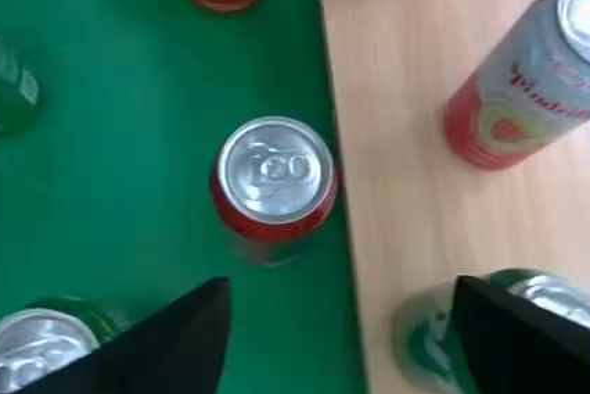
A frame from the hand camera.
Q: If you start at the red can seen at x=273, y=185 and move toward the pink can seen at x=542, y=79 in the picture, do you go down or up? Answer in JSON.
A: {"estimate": "up"}
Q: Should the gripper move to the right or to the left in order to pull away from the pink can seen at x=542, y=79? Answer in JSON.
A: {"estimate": "left"}
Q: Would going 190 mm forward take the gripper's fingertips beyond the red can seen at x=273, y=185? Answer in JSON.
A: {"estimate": true}
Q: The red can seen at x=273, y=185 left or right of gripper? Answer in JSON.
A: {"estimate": "left"}
